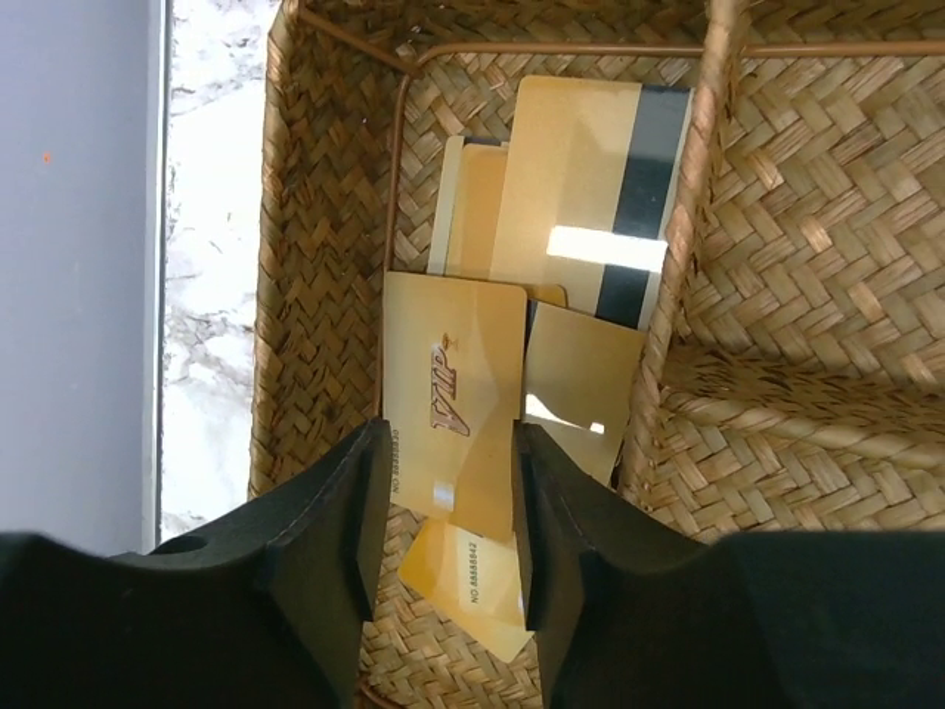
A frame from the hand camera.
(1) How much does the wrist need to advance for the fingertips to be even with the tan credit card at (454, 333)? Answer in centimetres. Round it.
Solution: 5 centimetres.
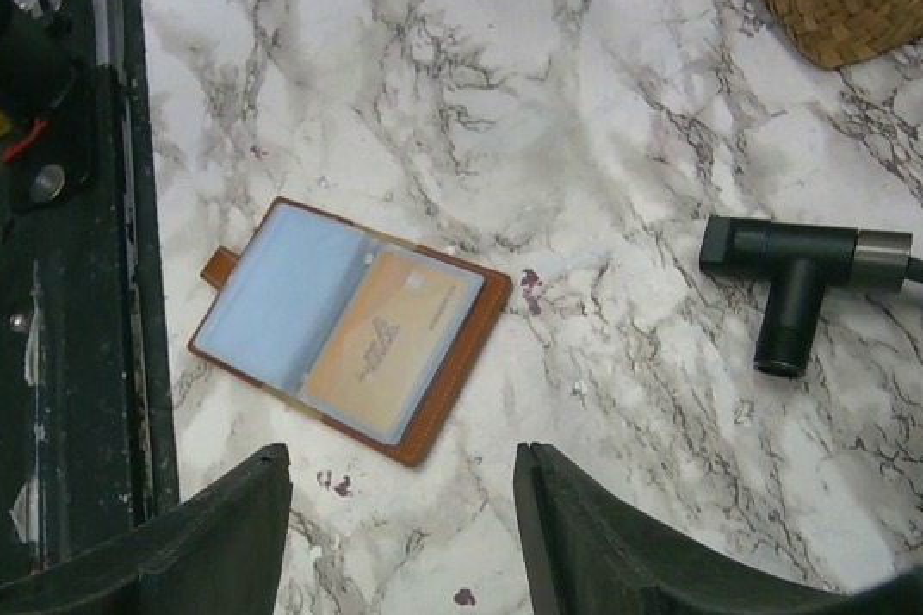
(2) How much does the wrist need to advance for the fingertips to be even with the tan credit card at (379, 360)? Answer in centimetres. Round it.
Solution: 14 centimetres.
